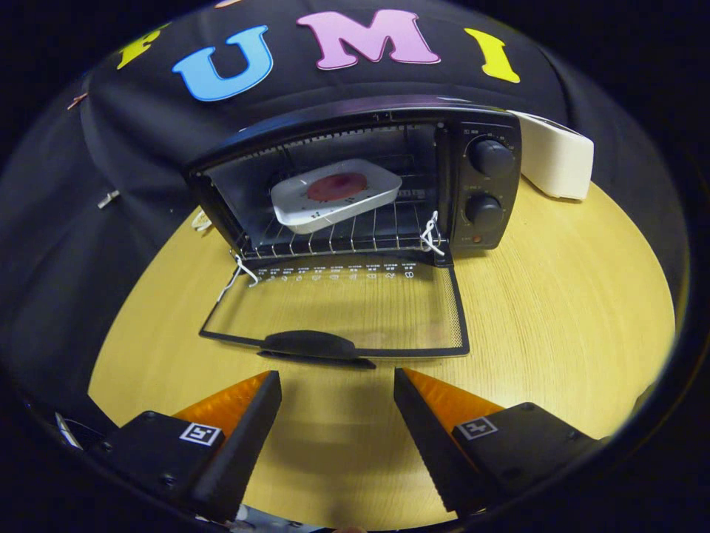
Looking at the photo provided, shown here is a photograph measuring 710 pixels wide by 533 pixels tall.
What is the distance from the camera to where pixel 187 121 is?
1.572ft

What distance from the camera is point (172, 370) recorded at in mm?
229

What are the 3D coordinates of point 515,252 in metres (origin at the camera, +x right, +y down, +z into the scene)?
(0.213, -0.023, 0.272)

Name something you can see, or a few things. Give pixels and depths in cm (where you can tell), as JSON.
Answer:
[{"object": "wire rack", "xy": [346, 235]}, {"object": "yellow wooden counter", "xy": [560, 311]}, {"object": "black toaster oven", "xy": [361, 185], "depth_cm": 27.5}, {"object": "oven door", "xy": [339, 307], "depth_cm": 26.3}]

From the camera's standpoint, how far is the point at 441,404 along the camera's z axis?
0.093 metres

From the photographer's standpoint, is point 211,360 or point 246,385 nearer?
point 246,385

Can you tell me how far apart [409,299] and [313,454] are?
207mm

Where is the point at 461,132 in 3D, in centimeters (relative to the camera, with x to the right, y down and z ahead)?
(8.7, -12.2, 15.0)

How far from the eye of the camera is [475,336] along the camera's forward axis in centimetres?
21.2

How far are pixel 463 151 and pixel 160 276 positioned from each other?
56.0cm

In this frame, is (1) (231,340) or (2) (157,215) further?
(2) (157,215)

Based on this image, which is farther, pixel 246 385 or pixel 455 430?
pixel 246 385

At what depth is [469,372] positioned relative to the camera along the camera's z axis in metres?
0.188

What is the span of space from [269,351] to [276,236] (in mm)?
174

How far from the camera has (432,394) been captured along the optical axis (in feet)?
0.346

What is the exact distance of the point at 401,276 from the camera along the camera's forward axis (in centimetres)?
27.6

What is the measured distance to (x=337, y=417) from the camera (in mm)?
177

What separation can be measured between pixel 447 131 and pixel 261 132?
0.155 m
